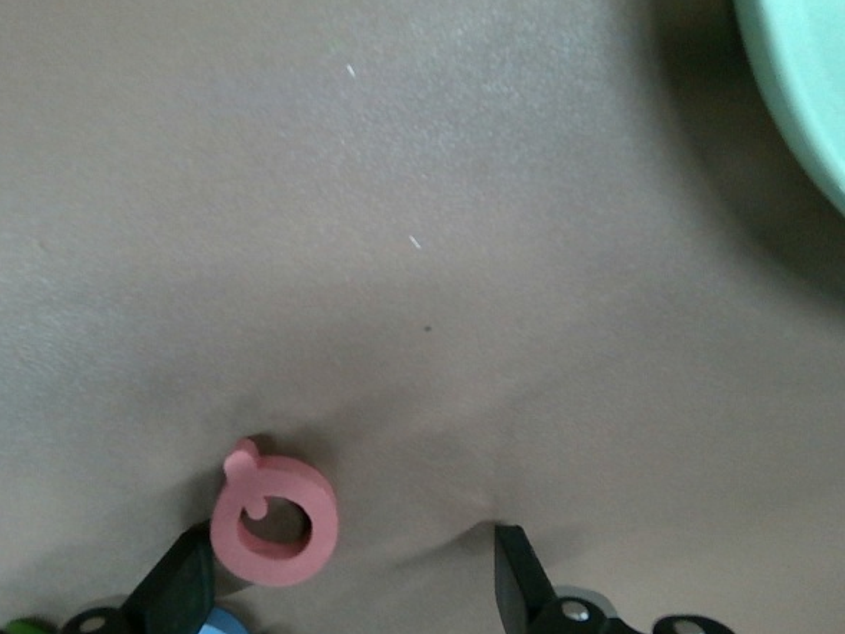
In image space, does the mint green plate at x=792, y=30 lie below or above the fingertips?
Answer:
above
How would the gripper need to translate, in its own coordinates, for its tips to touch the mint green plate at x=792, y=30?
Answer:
right 8.8 centimeters; up 12.6 centimeters; back 4.4 centimeters
